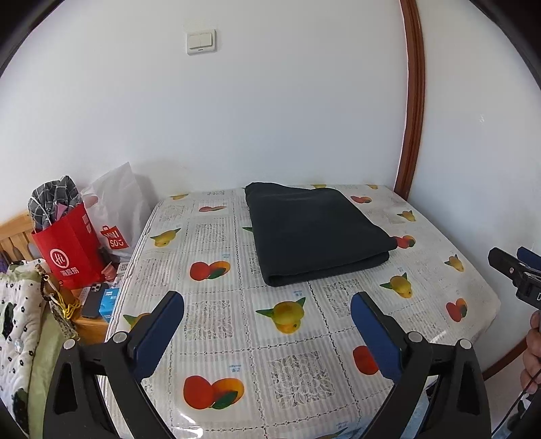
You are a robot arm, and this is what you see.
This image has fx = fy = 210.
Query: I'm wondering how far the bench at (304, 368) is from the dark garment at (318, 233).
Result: 25.2 centimetres
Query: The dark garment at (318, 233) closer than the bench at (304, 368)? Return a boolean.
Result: false
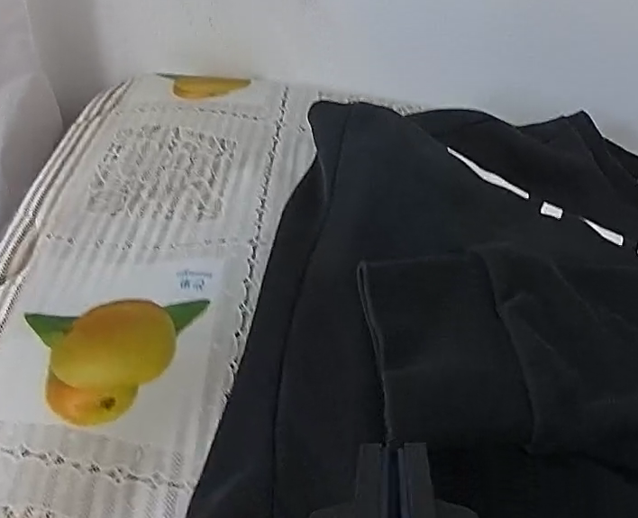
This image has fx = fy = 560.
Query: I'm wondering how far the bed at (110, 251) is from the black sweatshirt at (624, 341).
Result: 26.1 centimetres
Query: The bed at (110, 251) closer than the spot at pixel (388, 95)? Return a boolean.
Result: true
